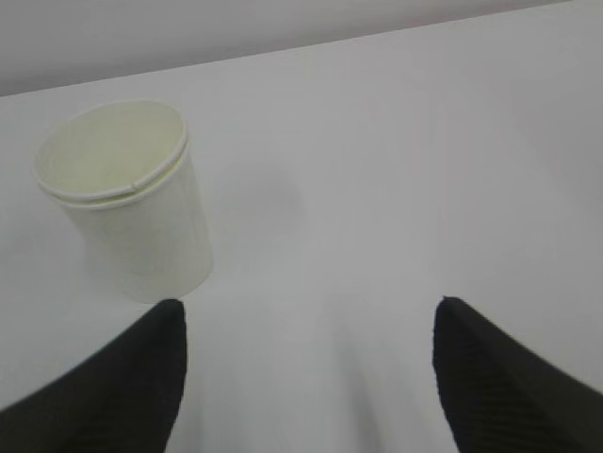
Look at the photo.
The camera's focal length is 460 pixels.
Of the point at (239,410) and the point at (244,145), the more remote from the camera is the point at (244,145).
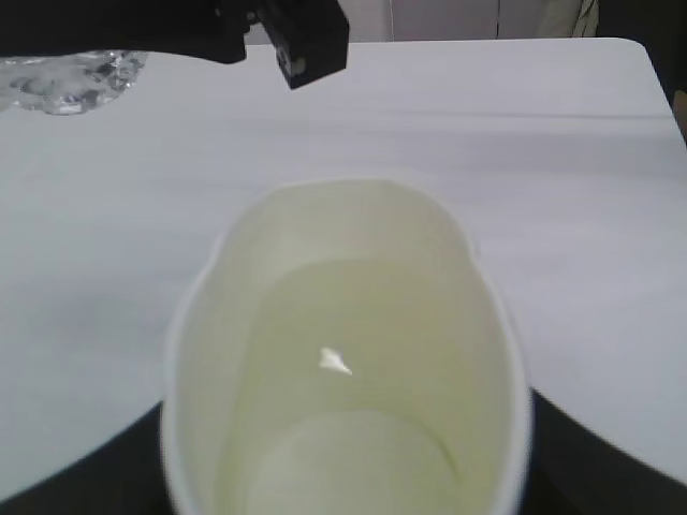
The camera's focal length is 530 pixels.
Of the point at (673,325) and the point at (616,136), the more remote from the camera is the point at (616,136).
